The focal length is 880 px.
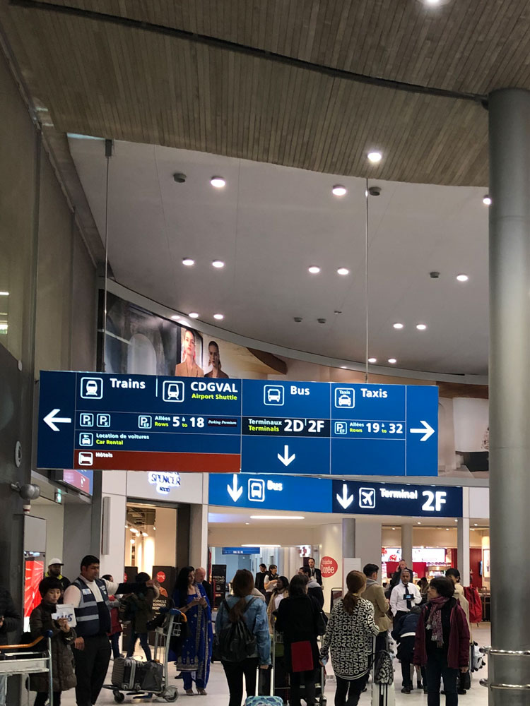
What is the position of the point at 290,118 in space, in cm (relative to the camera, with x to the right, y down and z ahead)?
(21, -197, 739)

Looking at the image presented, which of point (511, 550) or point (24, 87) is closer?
point (511, 550)

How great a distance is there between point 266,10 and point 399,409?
4951 millimetres

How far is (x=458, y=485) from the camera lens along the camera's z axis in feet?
73.5

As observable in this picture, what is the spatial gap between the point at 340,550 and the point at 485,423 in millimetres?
5306

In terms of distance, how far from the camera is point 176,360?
1645 cm

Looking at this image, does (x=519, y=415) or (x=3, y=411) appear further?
(x=3, y=411)

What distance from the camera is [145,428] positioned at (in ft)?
29.8

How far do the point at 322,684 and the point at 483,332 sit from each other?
11209 mm

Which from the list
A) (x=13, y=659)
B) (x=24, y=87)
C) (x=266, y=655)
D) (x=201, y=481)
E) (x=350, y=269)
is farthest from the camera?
(x=201, y=481)

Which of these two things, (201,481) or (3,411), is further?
(201,481)

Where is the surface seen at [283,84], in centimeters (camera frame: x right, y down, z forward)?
(14, -208, 682)

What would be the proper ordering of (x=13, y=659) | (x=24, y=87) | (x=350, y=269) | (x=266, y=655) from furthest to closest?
(x=350, y=269) > (x=24, y=87) > (x=266, y=655) > (x=13, y=659)

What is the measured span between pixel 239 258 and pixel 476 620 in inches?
284

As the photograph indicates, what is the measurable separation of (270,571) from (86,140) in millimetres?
11161

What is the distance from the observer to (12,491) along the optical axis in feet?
26.1

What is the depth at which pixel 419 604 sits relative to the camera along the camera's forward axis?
1138 centimetres

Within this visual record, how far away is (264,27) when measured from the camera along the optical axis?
19.7ft

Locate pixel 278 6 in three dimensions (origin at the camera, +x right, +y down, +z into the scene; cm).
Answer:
(9, -226, 573)

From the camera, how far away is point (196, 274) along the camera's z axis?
14.4 meters

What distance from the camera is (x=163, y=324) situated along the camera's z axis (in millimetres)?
16250

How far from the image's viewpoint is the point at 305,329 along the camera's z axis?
18328 millimetres

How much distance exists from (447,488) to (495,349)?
16.5 m
